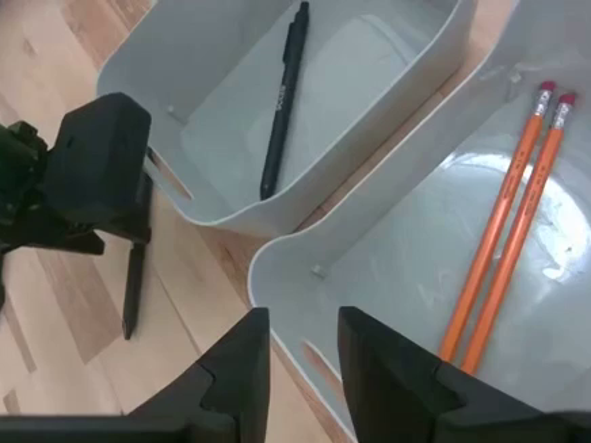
Which edge of the image, left or right, should be trimmed inward to remove the orange pencil at (538, 178) while keeping the black pen at (297, 31)? Return JSON. Answer: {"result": "right"}
Drag the orange pencil at (538, 178) horizontally toward the nearest side edge of the frame. Which of its sides is at the front, left or right? Return JSON. Answer: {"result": "right"}
